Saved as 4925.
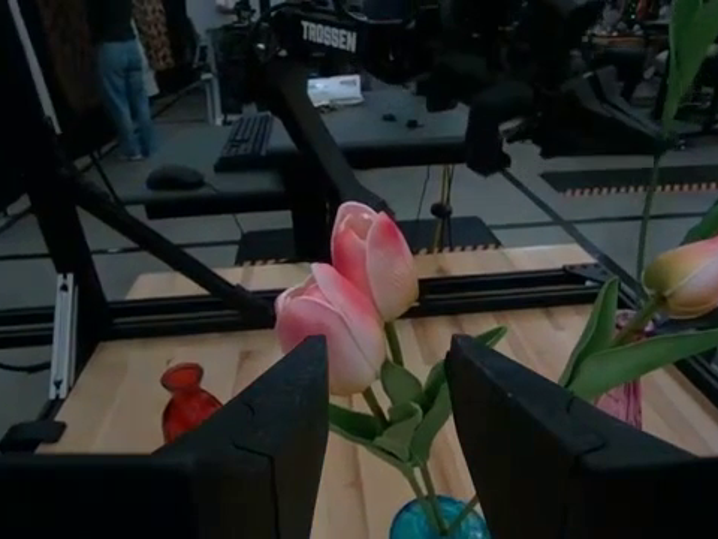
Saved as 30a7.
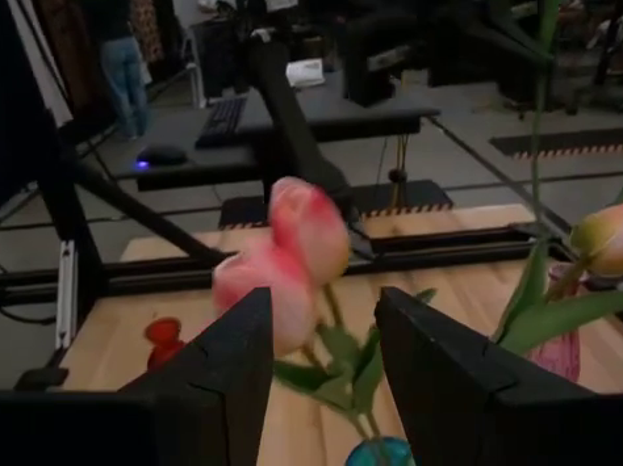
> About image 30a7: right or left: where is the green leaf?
right
